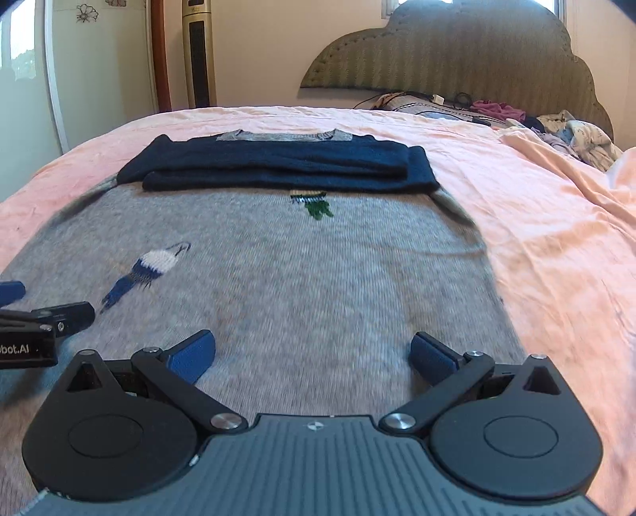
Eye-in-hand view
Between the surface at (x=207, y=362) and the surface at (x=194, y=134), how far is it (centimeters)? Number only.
46.5
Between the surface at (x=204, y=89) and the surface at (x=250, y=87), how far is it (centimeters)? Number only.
25.8
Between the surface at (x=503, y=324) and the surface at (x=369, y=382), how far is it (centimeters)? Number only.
8.8
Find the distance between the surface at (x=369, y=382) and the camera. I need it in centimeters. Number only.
12.3
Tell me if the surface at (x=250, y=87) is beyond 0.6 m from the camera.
yes
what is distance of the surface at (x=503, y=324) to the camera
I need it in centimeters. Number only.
14.2
